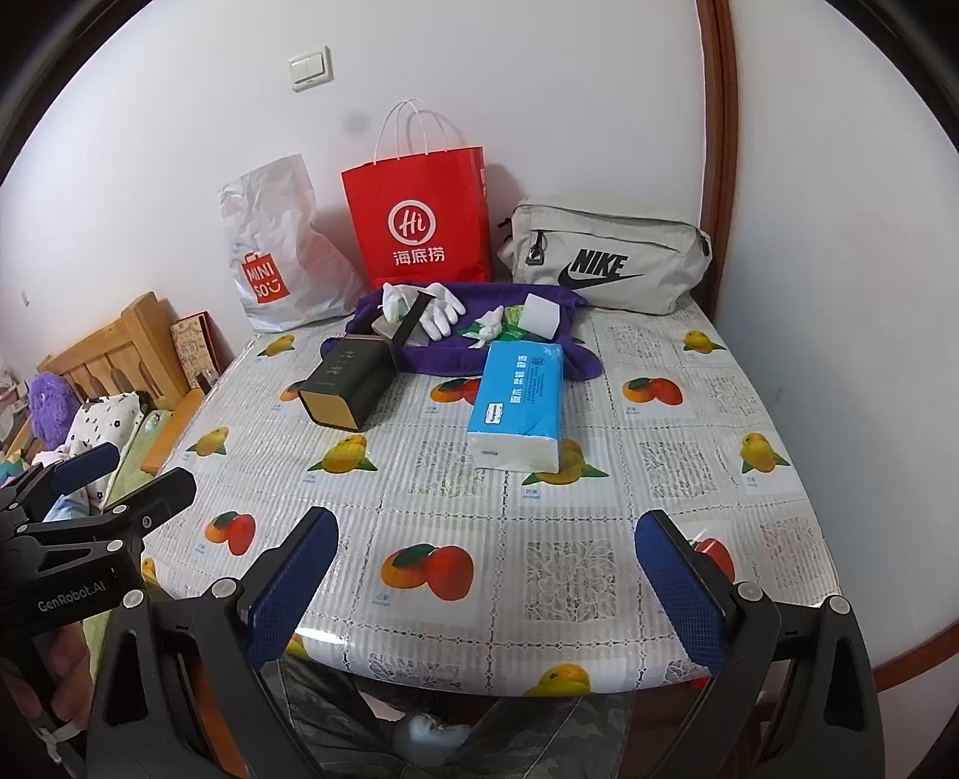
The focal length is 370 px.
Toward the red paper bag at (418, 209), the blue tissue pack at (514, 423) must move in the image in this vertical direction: up.
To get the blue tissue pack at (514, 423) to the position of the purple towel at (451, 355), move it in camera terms 0.073 m left, 0.083 m up and 0.133 m forward.
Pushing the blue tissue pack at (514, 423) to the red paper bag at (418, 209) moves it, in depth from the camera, farther
